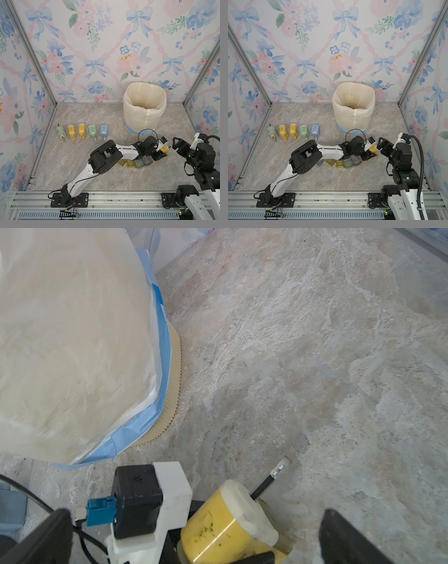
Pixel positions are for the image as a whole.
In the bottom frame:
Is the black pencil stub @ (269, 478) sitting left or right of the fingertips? right
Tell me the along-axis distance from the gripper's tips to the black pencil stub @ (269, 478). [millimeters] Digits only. 132
